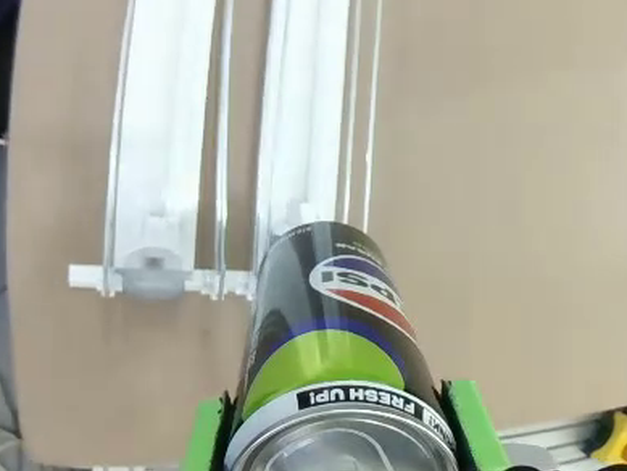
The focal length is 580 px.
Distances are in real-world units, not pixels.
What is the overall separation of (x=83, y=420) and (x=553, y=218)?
0.488 metres

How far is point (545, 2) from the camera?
1.780 ft

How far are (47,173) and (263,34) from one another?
211 millimetres

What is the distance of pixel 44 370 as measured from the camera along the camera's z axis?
442mm

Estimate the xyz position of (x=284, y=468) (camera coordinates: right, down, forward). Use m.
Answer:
(-0.006, 0.049, 0.116)

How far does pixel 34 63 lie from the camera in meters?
0.423

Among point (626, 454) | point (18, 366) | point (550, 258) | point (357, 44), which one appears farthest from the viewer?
point (626, 454)

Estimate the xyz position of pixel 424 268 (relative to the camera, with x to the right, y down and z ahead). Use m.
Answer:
(0.102, 0.030, 0.527)

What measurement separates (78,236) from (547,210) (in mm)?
443

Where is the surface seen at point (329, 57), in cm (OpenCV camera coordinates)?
(1.3, -15.2, 48.1)

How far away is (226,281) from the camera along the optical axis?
0.474 meters

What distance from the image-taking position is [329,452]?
0.377 ft

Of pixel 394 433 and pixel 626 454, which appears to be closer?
pixel 394 433

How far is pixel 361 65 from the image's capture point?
495 millimetres

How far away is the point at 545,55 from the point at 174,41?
14.33 inches

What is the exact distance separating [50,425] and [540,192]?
1.675ft

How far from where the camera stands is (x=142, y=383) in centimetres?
46.6

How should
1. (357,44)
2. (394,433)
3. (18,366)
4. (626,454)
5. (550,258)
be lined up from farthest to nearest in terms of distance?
1. (626,454)
2. (550,258)
3. (357,44)
4. (18,366)
5. (394,433)

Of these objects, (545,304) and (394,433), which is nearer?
(394,433)

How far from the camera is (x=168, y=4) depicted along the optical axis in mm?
443

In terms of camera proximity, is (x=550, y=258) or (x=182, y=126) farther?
(x=550, y=258)

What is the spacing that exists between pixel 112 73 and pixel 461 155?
31.8 cm

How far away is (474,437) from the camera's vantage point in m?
0.117
